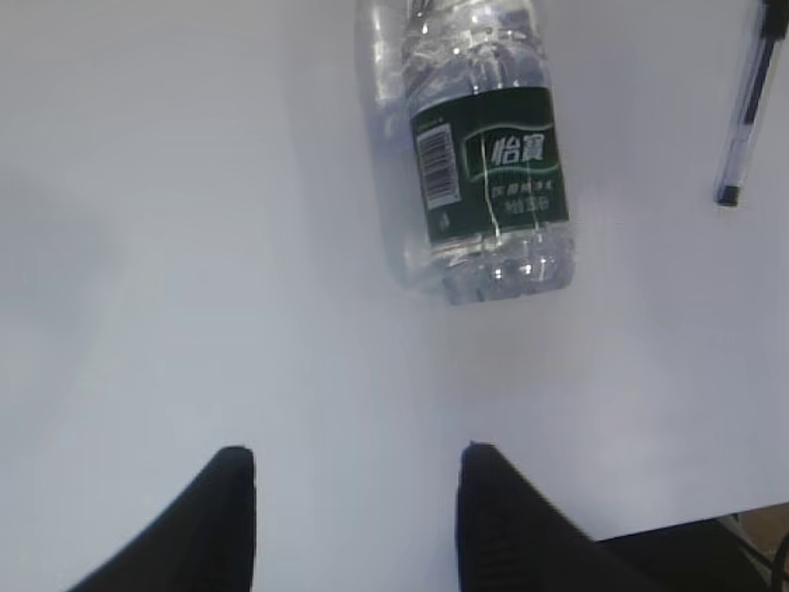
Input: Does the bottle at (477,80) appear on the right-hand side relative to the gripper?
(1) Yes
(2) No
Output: 1
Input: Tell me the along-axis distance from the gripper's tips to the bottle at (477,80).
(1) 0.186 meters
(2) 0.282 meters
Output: 1
